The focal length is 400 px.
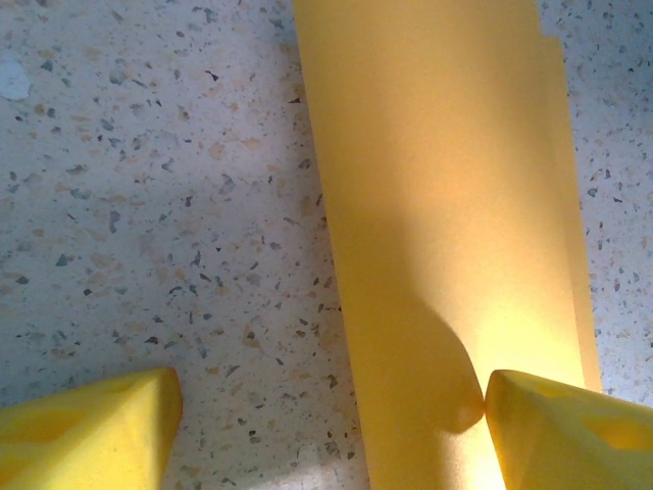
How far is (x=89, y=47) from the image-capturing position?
3.59 inches

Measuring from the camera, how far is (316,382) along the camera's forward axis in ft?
0.347

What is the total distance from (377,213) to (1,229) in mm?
82

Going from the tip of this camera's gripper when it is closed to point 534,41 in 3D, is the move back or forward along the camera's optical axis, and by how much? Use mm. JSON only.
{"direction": "forward", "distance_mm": 23}

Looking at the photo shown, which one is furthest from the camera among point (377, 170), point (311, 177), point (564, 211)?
point (564, 211)

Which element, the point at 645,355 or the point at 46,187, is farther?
the point at 645,355

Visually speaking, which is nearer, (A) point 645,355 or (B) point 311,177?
(B) point 311,177

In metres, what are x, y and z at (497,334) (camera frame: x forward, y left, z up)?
(0.096, -0.042, -0.022)

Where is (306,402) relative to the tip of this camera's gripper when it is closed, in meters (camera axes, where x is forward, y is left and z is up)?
(0.012, 0.007, -0.008)

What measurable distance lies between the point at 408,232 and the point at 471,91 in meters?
0.041

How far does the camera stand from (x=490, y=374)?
9.5 cm

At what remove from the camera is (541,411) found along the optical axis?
70 mm

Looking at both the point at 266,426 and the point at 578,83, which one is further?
the point at 578,83

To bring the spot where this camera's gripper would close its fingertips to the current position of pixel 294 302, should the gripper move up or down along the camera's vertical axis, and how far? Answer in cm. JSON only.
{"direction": "up", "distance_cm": 1.9}

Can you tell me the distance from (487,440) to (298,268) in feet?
0.204

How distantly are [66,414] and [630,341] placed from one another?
0.560 feet

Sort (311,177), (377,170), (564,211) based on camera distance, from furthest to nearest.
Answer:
(564,211) > (311,177) > (377,170)

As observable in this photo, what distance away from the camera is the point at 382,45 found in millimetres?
86

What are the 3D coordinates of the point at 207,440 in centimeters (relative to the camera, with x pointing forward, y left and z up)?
(9.7, 2.9, -4.8)

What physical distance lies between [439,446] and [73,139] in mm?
109

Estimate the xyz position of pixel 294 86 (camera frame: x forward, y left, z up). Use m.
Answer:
(0.105, 0.009, 0.042)

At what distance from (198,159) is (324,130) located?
33mm

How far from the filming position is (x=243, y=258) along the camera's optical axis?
101 millimetres

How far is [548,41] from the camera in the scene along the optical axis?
0.131 m

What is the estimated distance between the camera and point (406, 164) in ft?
0.286

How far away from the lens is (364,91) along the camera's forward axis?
0.086 meters

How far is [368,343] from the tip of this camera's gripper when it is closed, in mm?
15
